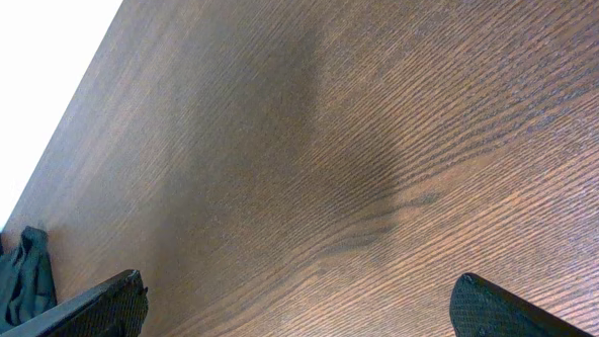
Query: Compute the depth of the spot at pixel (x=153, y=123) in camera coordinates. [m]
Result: 0.374
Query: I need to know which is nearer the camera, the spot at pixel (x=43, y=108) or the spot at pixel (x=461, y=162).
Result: spot at pixel (x=461, y=162)
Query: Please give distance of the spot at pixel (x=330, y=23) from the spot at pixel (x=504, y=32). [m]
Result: 0.116
